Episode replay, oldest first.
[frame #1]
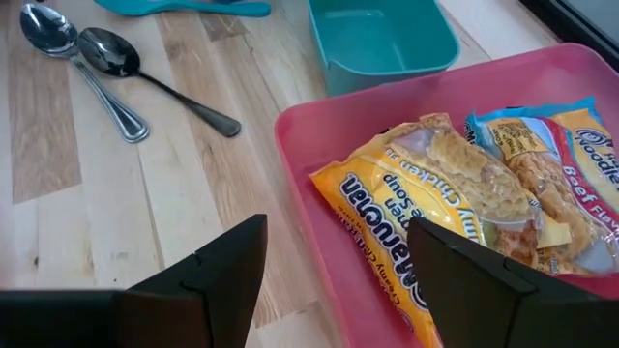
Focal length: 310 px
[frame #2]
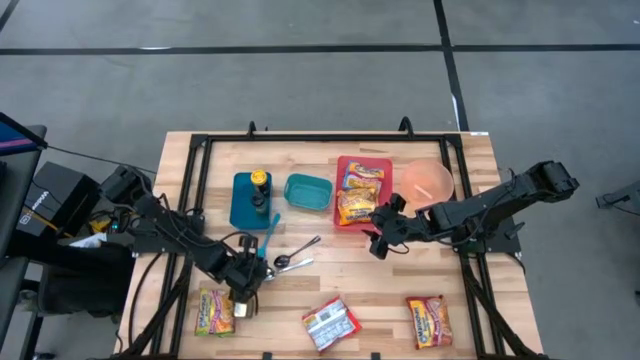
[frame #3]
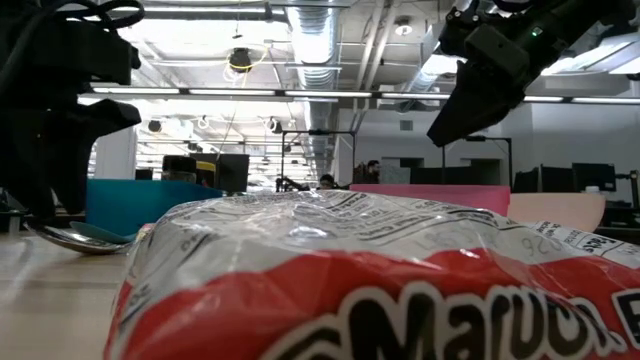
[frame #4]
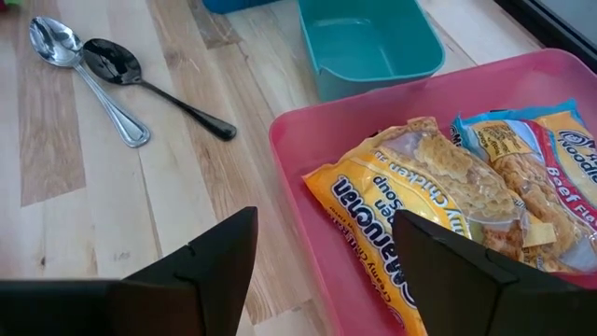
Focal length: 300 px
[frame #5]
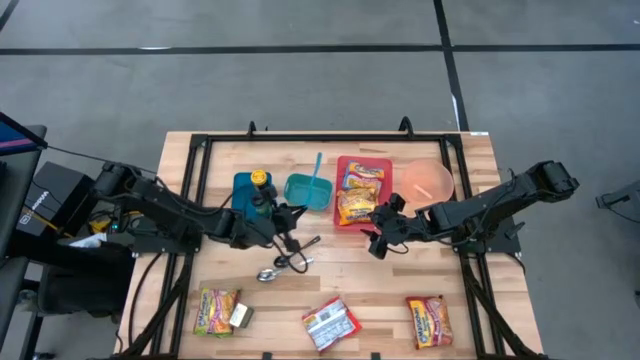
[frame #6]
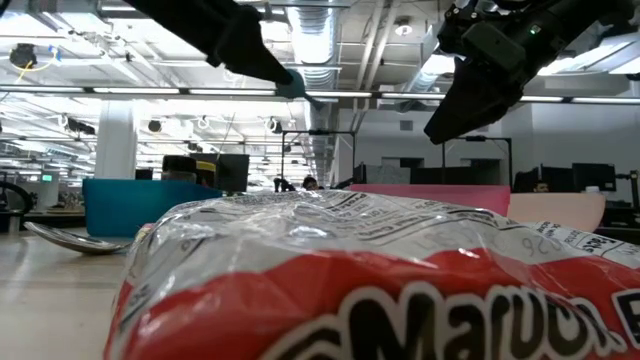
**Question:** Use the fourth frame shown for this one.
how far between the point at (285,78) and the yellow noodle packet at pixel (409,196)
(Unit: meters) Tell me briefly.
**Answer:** About 0.172 metres.

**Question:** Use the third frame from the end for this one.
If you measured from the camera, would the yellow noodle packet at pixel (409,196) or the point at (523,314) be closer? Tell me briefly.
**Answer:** The point at (523,314) is nearer.

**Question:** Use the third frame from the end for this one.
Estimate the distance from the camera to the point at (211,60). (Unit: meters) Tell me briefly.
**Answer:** That's 0.311 metres.

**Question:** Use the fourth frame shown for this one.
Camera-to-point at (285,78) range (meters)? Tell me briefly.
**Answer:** 0.304 metres from the camera.

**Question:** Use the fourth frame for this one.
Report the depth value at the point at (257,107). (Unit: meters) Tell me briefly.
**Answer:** Its depth is about 0.286 metres.

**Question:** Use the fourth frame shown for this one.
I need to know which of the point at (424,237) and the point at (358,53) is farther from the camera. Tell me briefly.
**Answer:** The point at (358,53), it's more distant.

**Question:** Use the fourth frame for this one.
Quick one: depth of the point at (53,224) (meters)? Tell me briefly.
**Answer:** Roughly 0.225 metres from the viewpoint.

